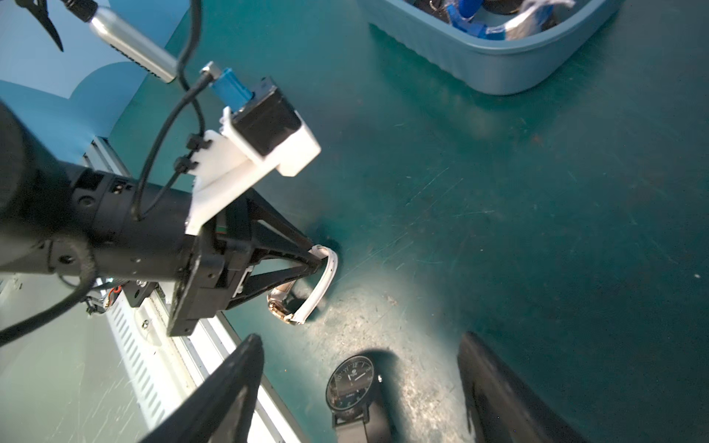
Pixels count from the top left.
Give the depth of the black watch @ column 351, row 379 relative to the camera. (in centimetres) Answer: 17.7 cm
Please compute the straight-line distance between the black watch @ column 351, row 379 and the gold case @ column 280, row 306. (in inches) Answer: 3.5 in
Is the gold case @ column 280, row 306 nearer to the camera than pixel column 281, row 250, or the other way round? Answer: pixel column 281, row 250
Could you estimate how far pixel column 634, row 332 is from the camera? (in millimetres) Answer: 146 mm
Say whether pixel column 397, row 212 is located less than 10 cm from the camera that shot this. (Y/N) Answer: N
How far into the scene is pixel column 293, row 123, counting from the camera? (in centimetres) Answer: 12.6 cm
